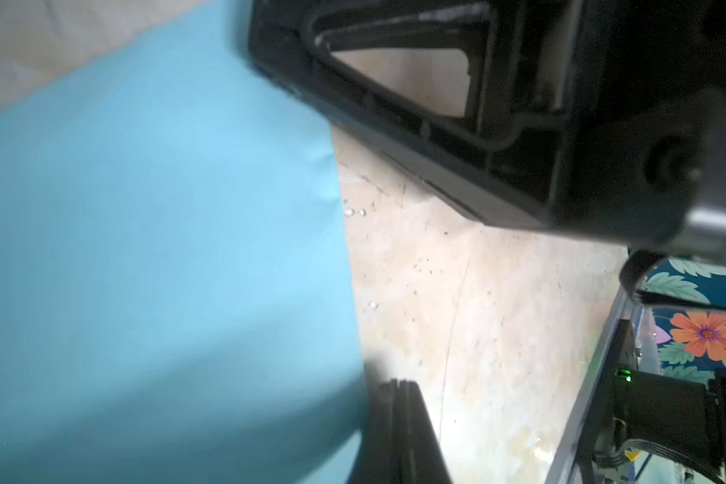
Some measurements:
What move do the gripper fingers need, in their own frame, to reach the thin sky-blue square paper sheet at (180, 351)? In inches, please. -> 1.9 inches to the left; 1.5 inches up; 0.7 inches back
